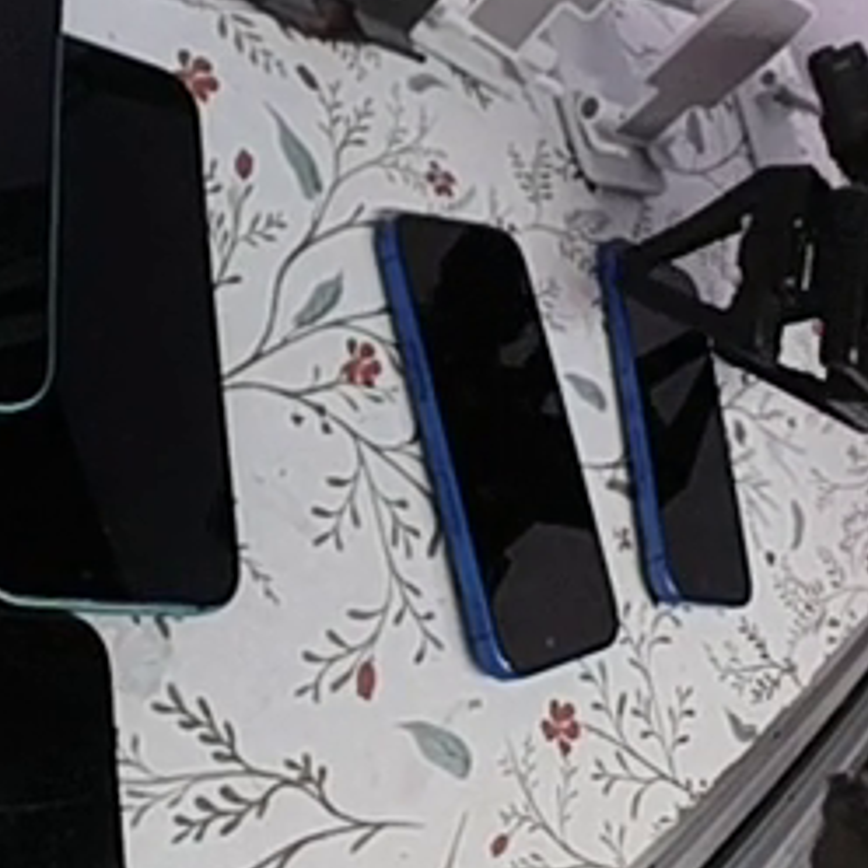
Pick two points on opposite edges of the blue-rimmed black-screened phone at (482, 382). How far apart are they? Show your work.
Physical span ~ 14.6 cm
Edge pixels: (441, 217), (552, 662)
Span in the image = sqrt((552 - 441)**2 + (662 - 217)**2) = 459 px
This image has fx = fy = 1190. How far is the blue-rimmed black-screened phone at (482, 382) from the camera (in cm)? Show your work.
Depth = focal length * physical span / span in the image = 1190 * 14.6 / 459 = 37.9 cm
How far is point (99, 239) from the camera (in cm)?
28.4
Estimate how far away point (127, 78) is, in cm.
31.0
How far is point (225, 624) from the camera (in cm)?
27.8
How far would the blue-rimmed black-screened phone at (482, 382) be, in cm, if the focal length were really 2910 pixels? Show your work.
Depth = focal length * physical span / span in the image = 2910 * 14.6 / 459 = 92.6 cm
